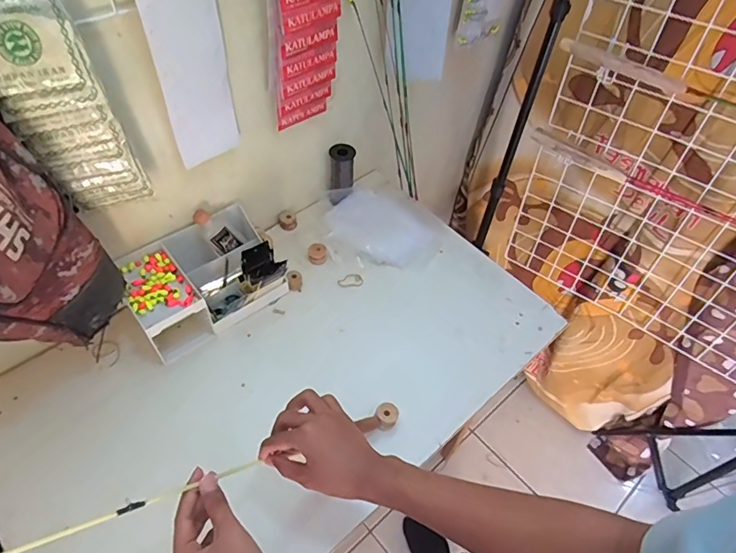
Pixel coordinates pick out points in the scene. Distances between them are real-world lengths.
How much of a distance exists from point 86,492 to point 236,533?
1.015 ft

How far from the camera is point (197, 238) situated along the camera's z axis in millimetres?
800

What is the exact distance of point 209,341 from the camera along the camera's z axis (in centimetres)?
77.1

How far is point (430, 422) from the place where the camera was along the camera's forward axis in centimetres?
73.7

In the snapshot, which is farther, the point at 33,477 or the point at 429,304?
the point at 429,304

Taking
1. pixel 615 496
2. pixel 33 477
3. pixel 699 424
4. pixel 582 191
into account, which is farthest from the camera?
pixel 615 496

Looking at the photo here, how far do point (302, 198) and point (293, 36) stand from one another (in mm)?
317

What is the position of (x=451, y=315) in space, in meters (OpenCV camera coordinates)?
(0.142, 0.066, 0.847)

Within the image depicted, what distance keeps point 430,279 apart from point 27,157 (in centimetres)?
60.7

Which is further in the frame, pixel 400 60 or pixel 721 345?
pixel 721 345

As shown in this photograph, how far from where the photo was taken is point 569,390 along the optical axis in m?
1.38

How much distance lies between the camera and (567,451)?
4.618 feet

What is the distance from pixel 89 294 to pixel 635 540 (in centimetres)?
63.5

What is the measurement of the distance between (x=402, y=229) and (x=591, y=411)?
0.85 m

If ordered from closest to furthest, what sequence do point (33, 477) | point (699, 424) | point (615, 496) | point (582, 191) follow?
point (33, 477)
point (582, 191)
point (699, 424)
point (615, 496)

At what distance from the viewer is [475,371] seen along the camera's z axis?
0.78 metres

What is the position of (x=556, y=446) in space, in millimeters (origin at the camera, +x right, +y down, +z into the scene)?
(535, 483, 1414)

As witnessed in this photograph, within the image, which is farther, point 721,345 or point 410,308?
point 721,345

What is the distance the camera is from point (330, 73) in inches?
30.27

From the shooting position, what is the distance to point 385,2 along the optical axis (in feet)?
2.44

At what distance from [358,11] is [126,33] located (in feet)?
1.12

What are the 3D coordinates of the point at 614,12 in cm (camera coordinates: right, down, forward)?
(39.0, -41.7, 78.5)

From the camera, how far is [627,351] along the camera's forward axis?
1.20 metres
